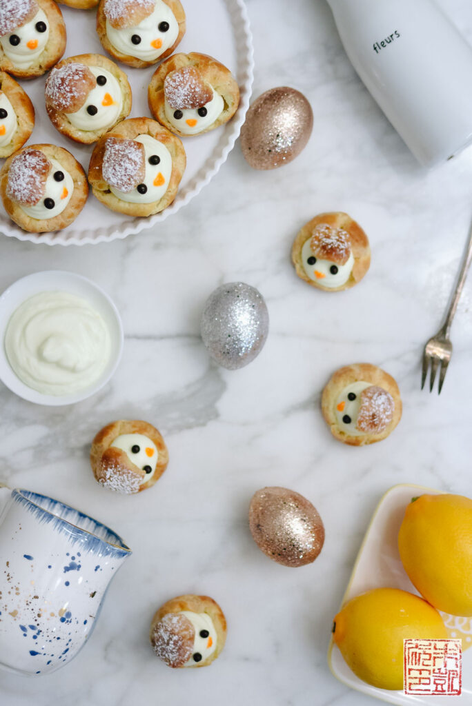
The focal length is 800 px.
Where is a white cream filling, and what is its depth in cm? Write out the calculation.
Location: (57, 343)
Endpoints: (13, 313), (101, 374)
Span in pixels = sqrt((101 - 13)**2 + (374 - 313)**2) = 107 px
Actual span ~ 6.8 cm
Depth = focal length * actual span / span in pixels = 800 * 6.8 / 107 = 50.8 cm
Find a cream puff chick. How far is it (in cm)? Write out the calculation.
Location: (137, 167)
Endpoints: (108, 207), (165, 128)
Span in pixels = sqrt((165 - 108)**2 + (207 - 128)**2) = 97 px
Actual span ~ 5.8 cm
Depth = focal length * actual span / span in pixels = 800 * 5.8 / 97 = 47.8 cm
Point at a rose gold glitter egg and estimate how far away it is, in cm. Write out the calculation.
Location: (276, 127)
Endpoints: (254, 167), (297, 91)
Span in pixels = sqrt((297 - 254)**2 + (167 - 91)**2) = 87 px
Actual span ~ 5.6 cm
Depth = focal length * actual span / span in pixels = 800 * 5.6 / 87 = 51.5 cm
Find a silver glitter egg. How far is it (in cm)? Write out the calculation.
Location: (234, 325)
Endpoints: (231, 369), (238, 282)
Span in pixels = sqrt((238 - 231)**2 + (369 - 282)**2) = 87 px
Actual span ~ 5.6 cm
Depth = focal length * actual span / span in pixels = 800 * 5.6 / 87 = 51.5 cm
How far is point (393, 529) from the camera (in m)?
0.542
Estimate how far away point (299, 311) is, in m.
0.557
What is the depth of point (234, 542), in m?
0.553
